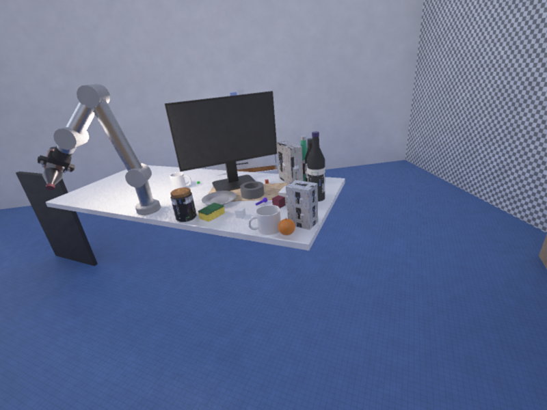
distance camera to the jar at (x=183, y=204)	1.19 metres
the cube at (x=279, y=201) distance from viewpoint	1.26 metres
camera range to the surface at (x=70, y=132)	1.11 metres
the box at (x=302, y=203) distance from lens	1.06 metres
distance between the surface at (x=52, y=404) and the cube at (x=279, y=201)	1.43 metres
